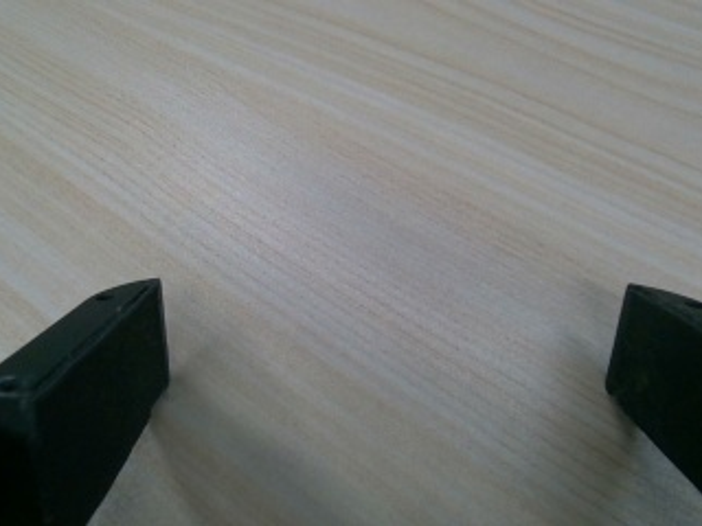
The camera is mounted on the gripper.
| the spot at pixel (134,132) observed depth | 13 centimetres |
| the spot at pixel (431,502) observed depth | 9 centimetres |
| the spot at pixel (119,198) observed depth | 12 centimetres |
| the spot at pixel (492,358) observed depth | 10 centimetres |
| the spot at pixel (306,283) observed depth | 11 centimetres |
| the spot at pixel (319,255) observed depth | 11 centimetres |
